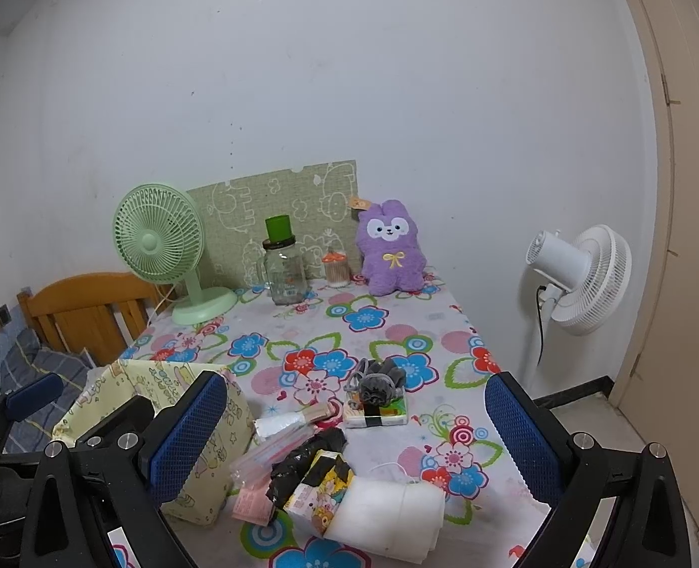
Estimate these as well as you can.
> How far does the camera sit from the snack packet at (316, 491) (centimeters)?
20.6 centimeters.
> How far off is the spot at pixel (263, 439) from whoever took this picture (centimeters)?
31.6 centimeters.
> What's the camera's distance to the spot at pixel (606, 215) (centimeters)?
71.4 centimeters.
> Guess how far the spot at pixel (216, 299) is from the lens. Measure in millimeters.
686 millimeters.
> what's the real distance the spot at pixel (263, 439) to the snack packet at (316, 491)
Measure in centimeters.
13.2 centimeters.
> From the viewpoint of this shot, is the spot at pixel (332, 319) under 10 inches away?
Nope.
